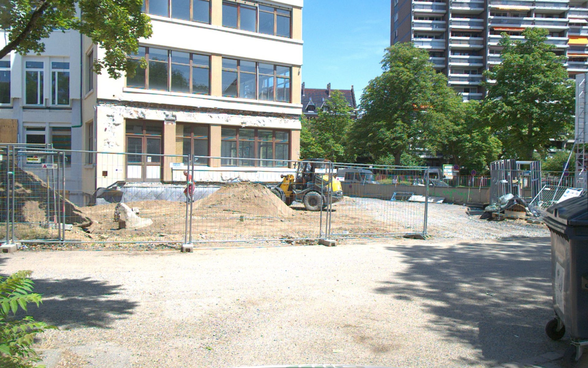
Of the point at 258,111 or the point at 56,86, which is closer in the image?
the point at 258,111

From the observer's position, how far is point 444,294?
6984 mm

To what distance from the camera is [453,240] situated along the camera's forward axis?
13958 millimetres

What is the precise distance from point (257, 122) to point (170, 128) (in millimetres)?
5849

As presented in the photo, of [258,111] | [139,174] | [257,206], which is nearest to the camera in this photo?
[257,206]

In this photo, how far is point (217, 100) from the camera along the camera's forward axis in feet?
102

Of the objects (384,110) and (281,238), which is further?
(384,110)

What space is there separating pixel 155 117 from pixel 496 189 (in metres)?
19.2

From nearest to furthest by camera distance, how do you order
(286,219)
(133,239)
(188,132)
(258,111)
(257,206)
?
(133,239) < (286,219) < (257,206) < (258,111) < (188,132)

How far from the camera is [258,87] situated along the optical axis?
39.3 meters

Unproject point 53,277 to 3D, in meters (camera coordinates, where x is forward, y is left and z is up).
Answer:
(7.72, 3.83, -1.44)

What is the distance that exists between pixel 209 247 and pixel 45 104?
1052 inches

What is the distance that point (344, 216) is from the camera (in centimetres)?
2154

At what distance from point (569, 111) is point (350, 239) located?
958 inches

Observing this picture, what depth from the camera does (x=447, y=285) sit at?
304 inches

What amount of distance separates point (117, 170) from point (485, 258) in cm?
2286

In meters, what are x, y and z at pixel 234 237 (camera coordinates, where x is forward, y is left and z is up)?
(13.29, 1.73, -1.44)

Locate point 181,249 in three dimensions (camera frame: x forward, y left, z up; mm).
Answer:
(11086, 2640, -1452)

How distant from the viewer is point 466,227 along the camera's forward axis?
18281mm

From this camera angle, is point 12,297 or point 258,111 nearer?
point 12,297

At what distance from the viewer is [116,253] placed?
10.3 metres

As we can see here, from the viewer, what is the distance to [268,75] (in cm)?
3757

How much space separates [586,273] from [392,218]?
17.2 meters
